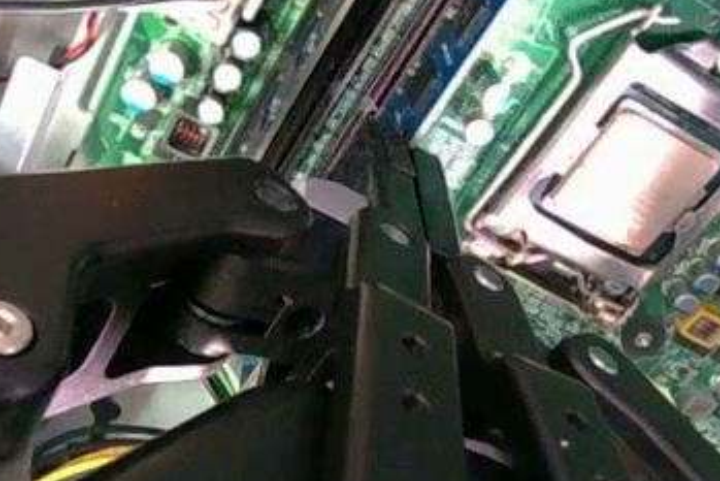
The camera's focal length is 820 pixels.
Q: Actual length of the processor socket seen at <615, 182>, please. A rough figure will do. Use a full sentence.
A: The overall length of the processor socket seen at <615, 182> works out to 7 centimeters.
